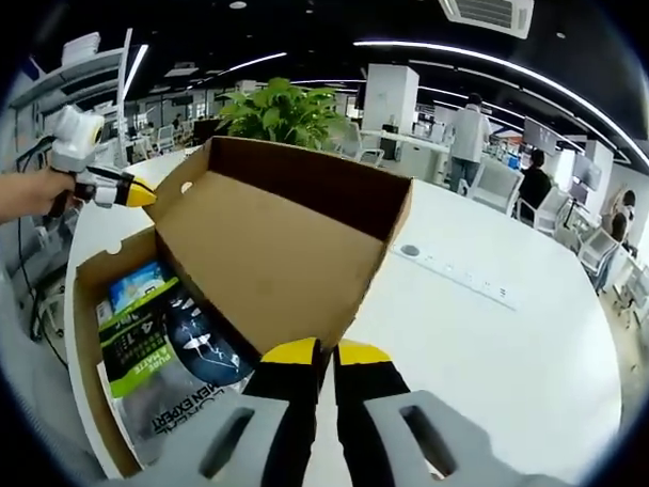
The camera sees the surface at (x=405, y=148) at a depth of 280.4 cm.
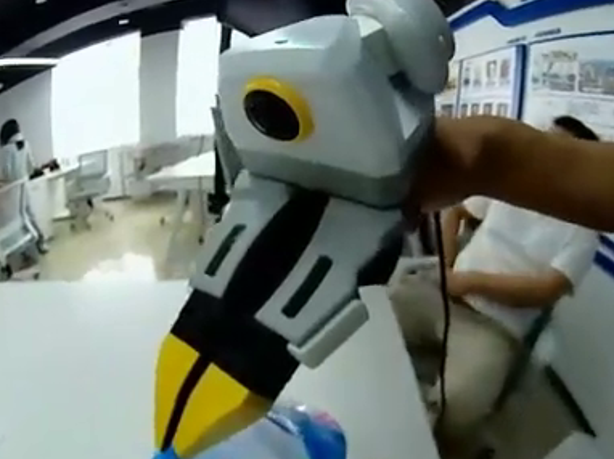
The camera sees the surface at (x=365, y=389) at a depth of 40.1 cm.
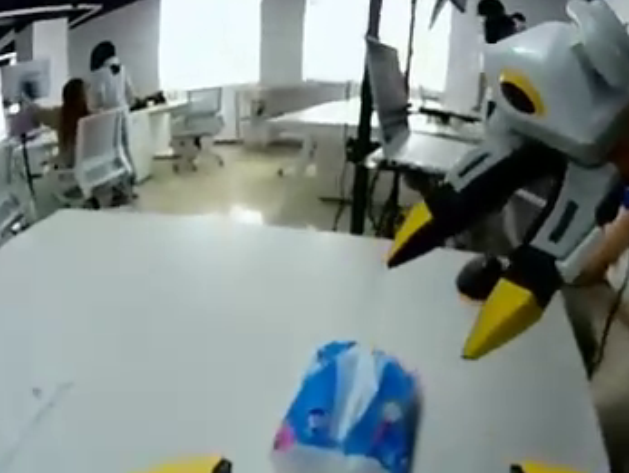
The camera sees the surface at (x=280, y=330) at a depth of 43.9 cm.
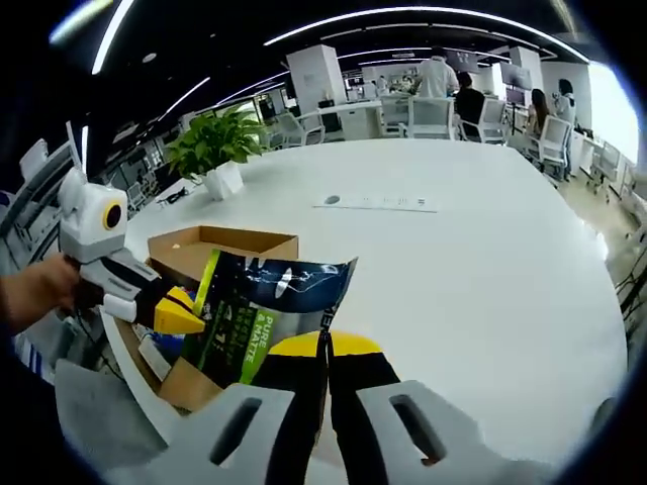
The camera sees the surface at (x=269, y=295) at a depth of 15.8 cm.
